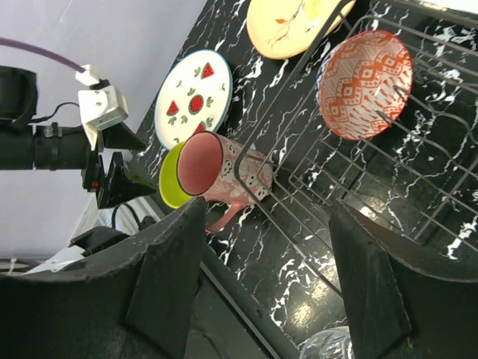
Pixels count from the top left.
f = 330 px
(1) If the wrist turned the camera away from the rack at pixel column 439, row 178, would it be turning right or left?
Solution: left
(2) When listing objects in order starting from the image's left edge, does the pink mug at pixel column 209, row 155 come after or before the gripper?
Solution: before
